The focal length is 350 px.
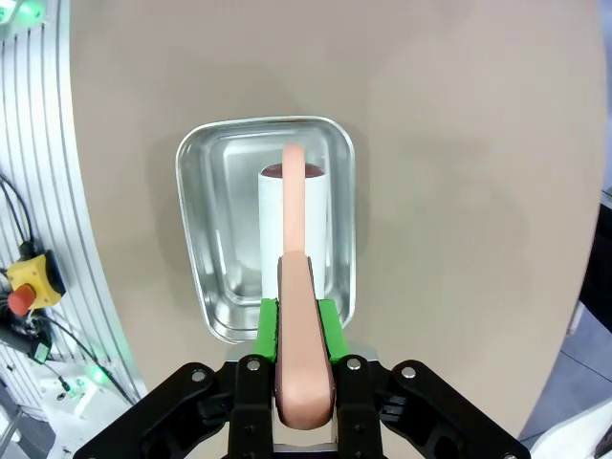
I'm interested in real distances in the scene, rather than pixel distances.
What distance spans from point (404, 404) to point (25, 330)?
67.2cm

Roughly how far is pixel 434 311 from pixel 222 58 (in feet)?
1.092

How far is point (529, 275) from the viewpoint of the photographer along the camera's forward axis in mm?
361

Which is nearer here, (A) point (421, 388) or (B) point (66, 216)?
(A) point (421, 388)

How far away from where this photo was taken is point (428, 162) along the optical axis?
30.6 centimetres

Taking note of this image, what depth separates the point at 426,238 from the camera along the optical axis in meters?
0.332

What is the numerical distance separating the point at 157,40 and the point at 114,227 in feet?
0.587

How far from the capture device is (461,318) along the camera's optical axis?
371mm

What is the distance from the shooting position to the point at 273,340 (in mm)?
120

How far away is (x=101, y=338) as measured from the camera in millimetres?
516

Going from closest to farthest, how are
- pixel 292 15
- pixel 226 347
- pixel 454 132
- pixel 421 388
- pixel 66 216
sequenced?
pixel 421 388 → pixel 292 15 → pixel 454 132 → pixel 226 347 → pixel 66 216

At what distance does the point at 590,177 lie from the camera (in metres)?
0.323

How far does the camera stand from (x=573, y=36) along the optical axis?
26.4 centimetres

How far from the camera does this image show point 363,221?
321 millimetres

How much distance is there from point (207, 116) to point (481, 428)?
0.940 ft

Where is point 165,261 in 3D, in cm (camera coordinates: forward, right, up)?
(31.8, -13.7, -2.5)

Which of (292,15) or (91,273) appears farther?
(91,273)

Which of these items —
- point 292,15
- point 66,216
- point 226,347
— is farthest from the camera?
point 66,216

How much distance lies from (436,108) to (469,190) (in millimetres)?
89

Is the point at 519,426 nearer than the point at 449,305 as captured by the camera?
No

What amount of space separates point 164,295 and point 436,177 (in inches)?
11.52

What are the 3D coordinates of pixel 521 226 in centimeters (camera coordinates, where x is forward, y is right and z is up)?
(33.7, 23.9, 1.0)

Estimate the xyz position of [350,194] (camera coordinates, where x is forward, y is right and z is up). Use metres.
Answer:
(0.252, 0.032, 0.030)
